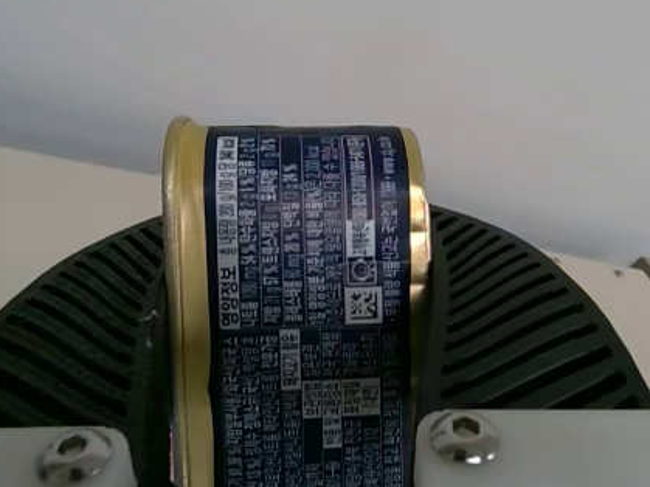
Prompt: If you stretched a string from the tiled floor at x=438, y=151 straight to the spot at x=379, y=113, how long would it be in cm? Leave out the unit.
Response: not in frame

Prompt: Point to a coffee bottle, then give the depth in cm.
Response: not in the image

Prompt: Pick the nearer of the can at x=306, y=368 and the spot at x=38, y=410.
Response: spot at x=38, y=410

